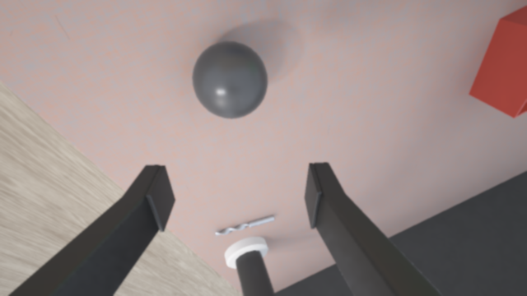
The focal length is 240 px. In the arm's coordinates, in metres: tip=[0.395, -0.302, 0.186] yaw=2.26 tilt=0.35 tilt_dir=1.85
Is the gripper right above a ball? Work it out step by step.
Ball: at (230, 80)
Where the gripper would land: (202, 83)
Error right in the image ≈ 0.020 m
Error up in the image ≈ 0.005 m
Image right, in the arm's axes = (cos(yaw), sin(yaw)) = (cos(2.26), sin(2.26)) = (-0.636, 0.772)
Image up, in the arm's axes = (-sin(yaw), cos(yaw)) = (-0.772, -0.636)
Move = error right * image right + error up * image up = 0.020 * (-0.636, 0.772) + 0.005 * (-0.772, -0.636) = (-0.017, 0.012) m
New position = tip + move = (0.395, -0.302) + (-0.017, 0.012) = (0.378, -0.290) m
Length of the move = sqrt((-0.017)^2 + 0.012^2) = 0.021 m
Lined up (within 0.02 m)? 0.021 >= 0.02, so no
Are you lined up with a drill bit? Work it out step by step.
Drill bit: at (245, 225)
Where the gripper would land: (202, 83)
Error right in the image ≈ 0.034 m
Error up in the image ≈ -0.311 m
Image right, in the arm's axes = (cos(yaw), sin(yaw)) = (cos(2.26), sin(2.26)) = (-0.636, 0.772)
Image up, in the arm's axes = (-sin(yaw), cos(yaw)) = (-0.772, -0.636)
Move = error right * image right + error up * image up = 0.034 * (-0.636, 0.772) + (-0.311) * (-0.772, -0.636) = (0.218, 0.224) m
New position = tip + move = (0.395, -0.302) + (0.218, 0.224) = (0.613, -0.078) m
Length of the move = sqrt(0.218^2 + 0.224^2) = 0.313 m
Lined up (within 0.02 m)? 0.313 >= 0.02, so no
